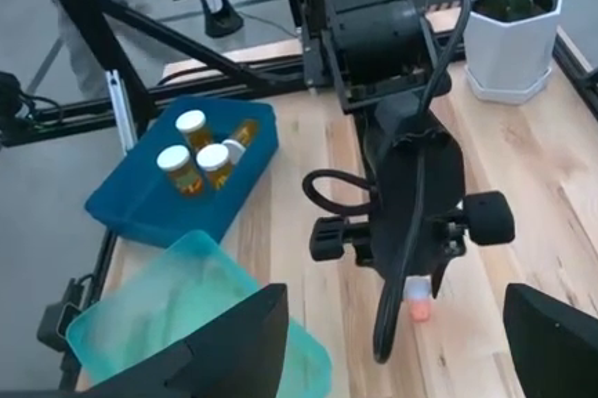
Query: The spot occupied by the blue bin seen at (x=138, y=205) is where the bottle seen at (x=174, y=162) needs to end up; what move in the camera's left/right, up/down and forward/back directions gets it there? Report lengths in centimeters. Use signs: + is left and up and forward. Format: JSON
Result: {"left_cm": 7.5, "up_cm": -6.0, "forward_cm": 4.7}
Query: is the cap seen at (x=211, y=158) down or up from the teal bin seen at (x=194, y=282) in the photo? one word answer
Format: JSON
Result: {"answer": "up"}
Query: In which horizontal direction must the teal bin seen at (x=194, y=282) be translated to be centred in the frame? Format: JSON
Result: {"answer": "right"}
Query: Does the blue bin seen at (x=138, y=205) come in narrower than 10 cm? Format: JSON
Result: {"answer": false}
